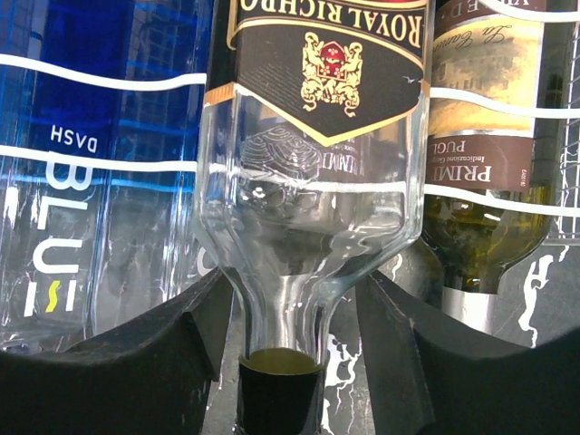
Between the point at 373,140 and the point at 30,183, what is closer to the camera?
the point at 373,140

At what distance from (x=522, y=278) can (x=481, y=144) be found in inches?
4.74

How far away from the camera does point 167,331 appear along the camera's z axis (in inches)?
3.26

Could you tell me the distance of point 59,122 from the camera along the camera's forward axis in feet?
0.731

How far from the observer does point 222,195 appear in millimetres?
102

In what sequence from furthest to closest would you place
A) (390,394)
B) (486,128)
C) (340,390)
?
(340,390), (486,128), (390,394)

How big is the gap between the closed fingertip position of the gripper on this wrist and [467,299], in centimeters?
11.2

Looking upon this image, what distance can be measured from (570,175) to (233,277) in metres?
0.253

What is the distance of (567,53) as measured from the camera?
19.4 cm

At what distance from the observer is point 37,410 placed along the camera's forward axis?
4.4 centimetres

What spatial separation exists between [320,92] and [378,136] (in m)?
0.019

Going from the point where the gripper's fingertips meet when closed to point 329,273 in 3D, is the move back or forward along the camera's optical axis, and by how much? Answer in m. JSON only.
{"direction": "back", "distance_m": 0.039}

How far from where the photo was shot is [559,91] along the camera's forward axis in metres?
0.191

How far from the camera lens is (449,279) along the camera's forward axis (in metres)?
0.214

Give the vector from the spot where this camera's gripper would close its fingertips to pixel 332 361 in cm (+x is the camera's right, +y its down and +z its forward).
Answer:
(2.7, 7.7, 11.6)

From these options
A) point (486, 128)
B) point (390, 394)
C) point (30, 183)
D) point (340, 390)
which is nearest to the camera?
point (390, 394)

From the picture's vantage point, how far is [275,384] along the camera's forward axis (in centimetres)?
11.5

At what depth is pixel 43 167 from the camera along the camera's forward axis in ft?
0.713

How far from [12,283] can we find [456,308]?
239 mm

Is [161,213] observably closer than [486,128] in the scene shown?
No

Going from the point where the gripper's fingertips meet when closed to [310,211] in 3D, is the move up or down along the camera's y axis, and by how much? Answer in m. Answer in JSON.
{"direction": "up", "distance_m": 0.022}

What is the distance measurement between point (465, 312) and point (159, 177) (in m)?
0.206

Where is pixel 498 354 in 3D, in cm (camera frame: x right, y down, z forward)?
(3.4, 2.2, 6.3)

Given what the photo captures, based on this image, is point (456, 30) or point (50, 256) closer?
point (456, 30)

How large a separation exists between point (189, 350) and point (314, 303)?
0.038 meters

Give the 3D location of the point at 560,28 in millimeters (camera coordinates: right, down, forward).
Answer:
(132, -92, 188)

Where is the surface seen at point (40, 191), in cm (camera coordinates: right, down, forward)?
(-13.7, -1.4, 21.8)
